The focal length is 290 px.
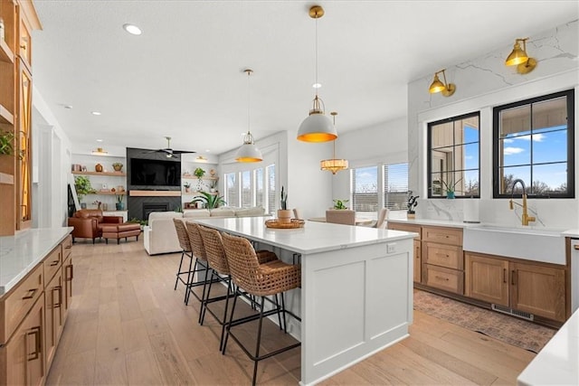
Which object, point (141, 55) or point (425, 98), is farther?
point (425, 98)

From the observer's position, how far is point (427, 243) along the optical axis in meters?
3.54

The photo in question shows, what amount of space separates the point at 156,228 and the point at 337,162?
149 inches

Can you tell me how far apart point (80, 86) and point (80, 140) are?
5.02 metres

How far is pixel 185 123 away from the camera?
255 inches

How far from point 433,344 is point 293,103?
4.11 meters

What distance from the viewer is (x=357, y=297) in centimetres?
207

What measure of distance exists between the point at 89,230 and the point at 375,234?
7.09m

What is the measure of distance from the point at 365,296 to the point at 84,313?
282cm

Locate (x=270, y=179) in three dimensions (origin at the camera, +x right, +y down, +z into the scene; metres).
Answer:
(-0.56, -0.39, 8.47)

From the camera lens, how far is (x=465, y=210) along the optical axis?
351 cm

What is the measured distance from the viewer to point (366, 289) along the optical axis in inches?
83.6

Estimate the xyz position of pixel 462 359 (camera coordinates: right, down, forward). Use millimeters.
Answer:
(1268, 1218, 2143)

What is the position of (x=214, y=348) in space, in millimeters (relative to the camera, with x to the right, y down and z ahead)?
(-587, 1224, 2303)

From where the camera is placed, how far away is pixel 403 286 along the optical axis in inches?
93.6

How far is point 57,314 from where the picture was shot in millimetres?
2094

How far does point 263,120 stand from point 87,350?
4.99m

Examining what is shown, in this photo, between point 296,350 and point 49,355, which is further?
point 296,350

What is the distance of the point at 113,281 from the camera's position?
4.05 metres

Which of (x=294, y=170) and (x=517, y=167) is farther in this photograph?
(x=294, y=170)

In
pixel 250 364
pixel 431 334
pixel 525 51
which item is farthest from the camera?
pixel 525 51

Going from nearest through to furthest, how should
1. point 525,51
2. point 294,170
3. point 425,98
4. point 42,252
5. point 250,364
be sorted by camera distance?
point 42,252, point 250,364, point 525,51, point 425,98, point 294,170

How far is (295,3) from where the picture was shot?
2443 mm
